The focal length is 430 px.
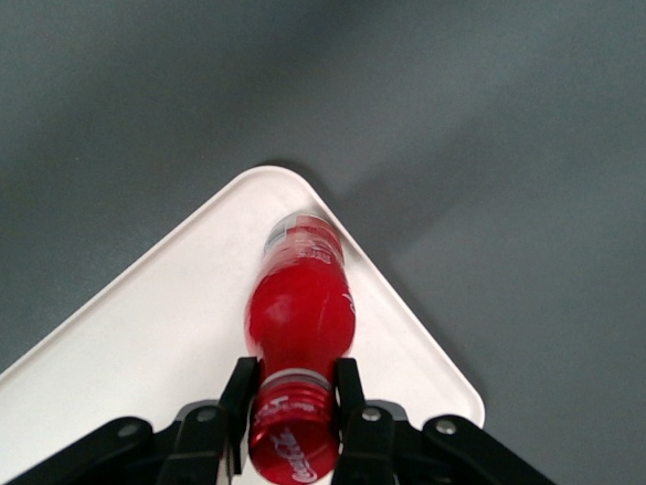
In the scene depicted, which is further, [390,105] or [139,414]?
[139,414]

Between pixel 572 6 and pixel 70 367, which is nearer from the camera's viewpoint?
pixel 572 6

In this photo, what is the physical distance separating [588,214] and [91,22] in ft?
1.175

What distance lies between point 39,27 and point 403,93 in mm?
233

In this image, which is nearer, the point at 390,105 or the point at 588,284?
the point at 390,105

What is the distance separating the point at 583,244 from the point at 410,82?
0.173 m

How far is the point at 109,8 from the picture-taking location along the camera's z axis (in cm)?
25.8

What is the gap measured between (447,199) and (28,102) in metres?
0.283

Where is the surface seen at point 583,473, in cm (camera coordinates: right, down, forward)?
(21.4, 19.0, 35.2)

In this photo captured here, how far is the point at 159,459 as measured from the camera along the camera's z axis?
8.4 cm

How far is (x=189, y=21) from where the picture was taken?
10.33 inches

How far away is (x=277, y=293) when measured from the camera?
0.574 ft

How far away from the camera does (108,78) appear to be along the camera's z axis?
0.266 metres

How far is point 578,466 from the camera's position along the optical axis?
0.350m

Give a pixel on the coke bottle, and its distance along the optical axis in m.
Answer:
(299, 301), 0.171 m

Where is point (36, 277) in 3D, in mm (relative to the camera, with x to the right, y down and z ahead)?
(-197, 24, 289)

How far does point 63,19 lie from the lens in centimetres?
25.7

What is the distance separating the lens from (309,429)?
11.8 centimetres
